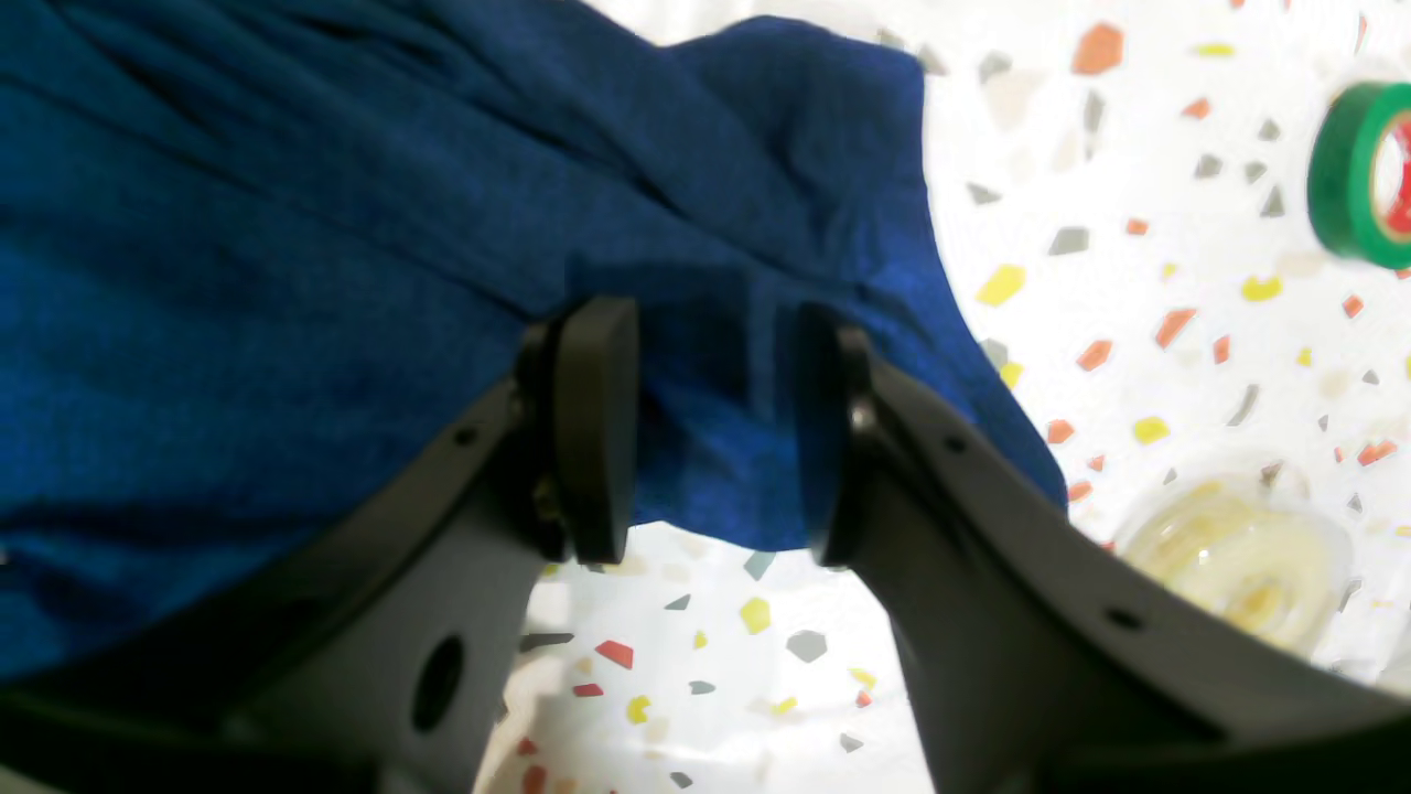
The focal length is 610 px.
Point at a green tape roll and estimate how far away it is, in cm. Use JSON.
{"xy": [1364, 233], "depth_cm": 16.4}
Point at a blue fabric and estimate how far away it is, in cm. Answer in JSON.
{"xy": [325, 183], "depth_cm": 13.2}
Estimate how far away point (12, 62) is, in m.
0.127
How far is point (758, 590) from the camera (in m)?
0.198
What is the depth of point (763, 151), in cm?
13.5
